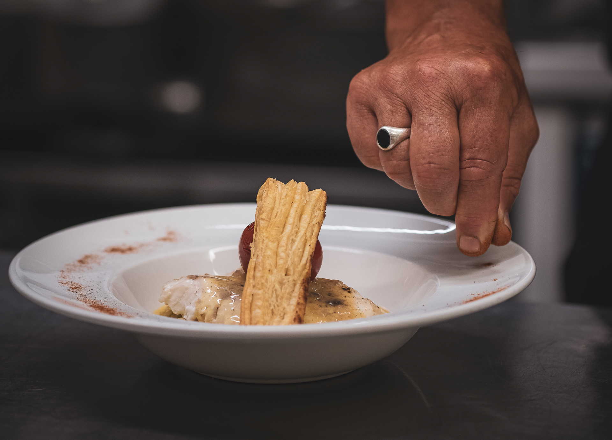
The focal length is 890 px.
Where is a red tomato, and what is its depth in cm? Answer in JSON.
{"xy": [247, 251], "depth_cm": 45.9}
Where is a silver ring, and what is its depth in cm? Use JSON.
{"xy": [391, 136], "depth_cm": 45.1}
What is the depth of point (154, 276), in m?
0.489
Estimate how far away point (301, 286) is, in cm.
39.8
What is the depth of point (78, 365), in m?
0.428
